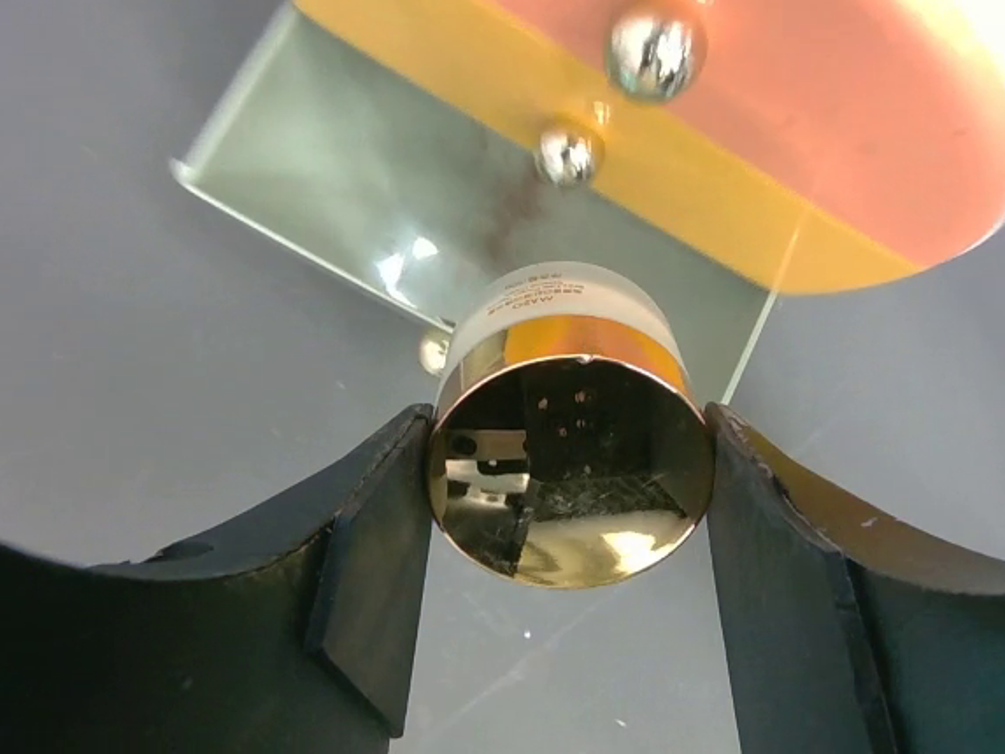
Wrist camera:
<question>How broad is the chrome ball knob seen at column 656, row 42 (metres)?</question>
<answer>0.021m, roughly.</answer>
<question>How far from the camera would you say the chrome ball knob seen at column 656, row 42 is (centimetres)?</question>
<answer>Around 14.4cm.</answer>
